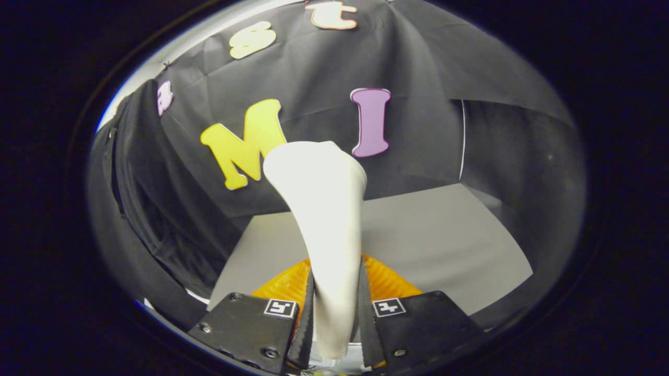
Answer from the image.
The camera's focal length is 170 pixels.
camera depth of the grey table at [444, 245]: 23 centimetres
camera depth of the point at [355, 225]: 13 centimetres
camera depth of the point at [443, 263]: 20 centimetres
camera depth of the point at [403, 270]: 21 centimetres
